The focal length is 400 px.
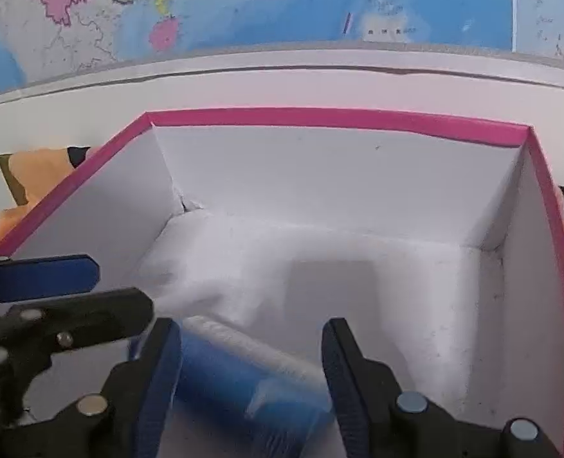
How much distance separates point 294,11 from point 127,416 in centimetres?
27.1

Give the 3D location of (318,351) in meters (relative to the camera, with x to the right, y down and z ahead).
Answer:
(0.023, 0.075, 0.235)

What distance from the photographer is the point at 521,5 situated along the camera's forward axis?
7.40 inches

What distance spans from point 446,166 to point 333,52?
0.370 feet

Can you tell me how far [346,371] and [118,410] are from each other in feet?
0.175

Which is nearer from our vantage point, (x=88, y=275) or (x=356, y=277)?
(x=88, y=275)

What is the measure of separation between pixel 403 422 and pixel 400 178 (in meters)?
0.210

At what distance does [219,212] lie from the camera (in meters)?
0.350

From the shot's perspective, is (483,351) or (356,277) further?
(356,277)

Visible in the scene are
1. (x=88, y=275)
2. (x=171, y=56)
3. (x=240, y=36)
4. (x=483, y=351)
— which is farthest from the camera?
(x=171, y=56)

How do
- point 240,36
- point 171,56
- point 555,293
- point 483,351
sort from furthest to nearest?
point 171,56, point 240,36, point 483,351, point 555,293

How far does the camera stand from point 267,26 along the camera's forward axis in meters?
0.268

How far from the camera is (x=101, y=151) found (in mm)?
269

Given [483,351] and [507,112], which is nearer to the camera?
[483,351]

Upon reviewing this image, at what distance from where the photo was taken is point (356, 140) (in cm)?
25.4

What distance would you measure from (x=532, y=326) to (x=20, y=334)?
205 mm

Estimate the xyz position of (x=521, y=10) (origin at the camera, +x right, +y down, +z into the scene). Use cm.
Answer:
(15.6, -13.8, 19.0)

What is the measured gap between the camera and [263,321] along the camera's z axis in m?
0.259

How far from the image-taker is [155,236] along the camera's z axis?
341 millimetres

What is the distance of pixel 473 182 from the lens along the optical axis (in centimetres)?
23.8

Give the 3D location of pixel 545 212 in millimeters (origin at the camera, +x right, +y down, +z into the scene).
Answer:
(131, -8, 165)

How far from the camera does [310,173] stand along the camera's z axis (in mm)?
285

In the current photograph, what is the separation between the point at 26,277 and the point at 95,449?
12.1 cm
